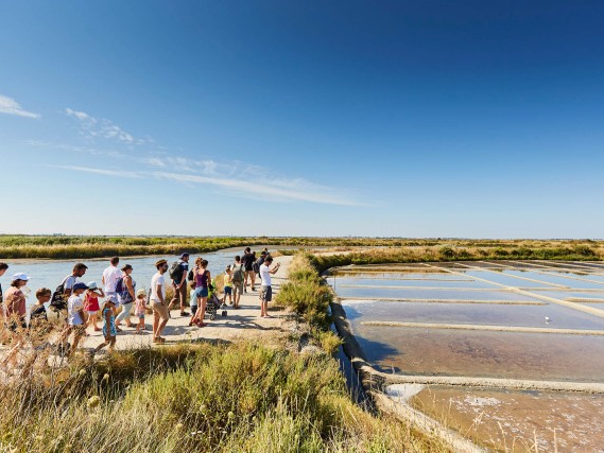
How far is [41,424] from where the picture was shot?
2.76m

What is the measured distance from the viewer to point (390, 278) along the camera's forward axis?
74.9ft

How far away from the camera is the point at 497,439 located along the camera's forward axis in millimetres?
4730

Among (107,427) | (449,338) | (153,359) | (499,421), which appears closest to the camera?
(107,427)

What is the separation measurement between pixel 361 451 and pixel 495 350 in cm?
741

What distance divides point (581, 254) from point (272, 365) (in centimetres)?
5296

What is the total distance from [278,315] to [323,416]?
5994mm

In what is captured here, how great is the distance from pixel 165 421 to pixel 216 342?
3934 millimetres

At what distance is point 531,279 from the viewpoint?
21914mm

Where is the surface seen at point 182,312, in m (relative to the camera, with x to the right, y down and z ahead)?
(-3.98, 2.89, 10.07)

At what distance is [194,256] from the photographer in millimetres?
37778

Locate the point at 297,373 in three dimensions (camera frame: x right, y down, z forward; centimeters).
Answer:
(-6, 229, 466)

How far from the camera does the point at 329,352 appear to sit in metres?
7.69

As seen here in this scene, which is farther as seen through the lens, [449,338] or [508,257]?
[508,257]

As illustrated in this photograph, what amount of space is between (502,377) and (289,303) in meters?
6.53

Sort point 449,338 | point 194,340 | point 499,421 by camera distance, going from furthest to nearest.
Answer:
point 449,338, point 194,340, point 499,421

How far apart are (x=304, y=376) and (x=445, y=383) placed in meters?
3.58

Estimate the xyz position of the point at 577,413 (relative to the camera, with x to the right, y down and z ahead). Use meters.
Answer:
(5.00, 3.40, 5.45)

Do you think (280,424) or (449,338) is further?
(449,338)

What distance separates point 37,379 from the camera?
3634 millimetres

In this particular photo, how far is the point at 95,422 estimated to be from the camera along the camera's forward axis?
2.99 metres

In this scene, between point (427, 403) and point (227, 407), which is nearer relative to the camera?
point (227, 407)

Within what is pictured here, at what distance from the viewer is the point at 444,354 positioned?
8233mm
